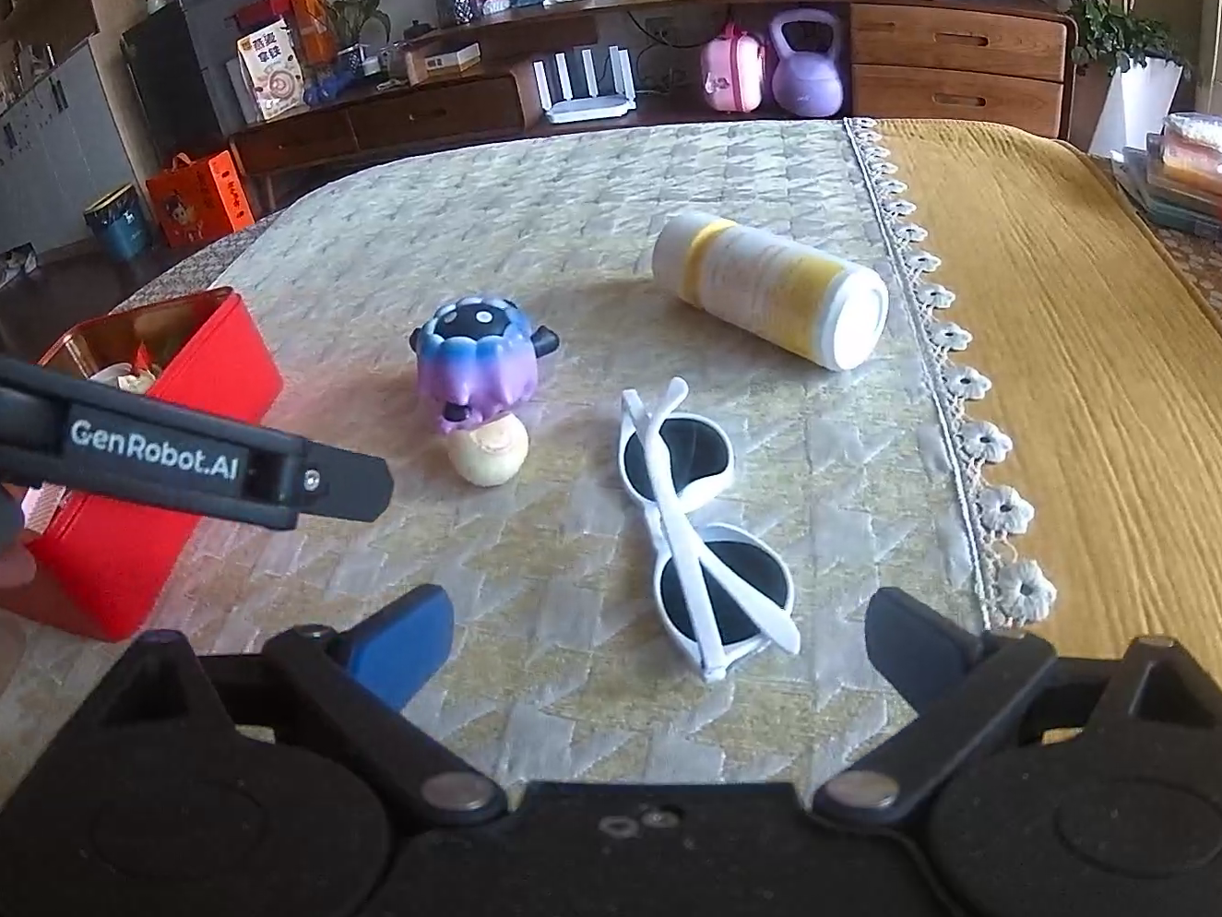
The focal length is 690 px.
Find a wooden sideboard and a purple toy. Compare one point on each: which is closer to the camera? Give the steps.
Wooden sideboard: at (951, 55), depth ≈ 124.9 cm
Purple toy: at (480, 351), depth ≈ 25.9 cm
Compare the depths: 25.9 < 124.9
Closer to the camera: purple toy
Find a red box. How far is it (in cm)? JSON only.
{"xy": [111, 554], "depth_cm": 20.9}
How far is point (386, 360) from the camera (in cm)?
33.8
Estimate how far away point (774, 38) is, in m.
1.397
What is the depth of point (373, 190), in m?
0.519
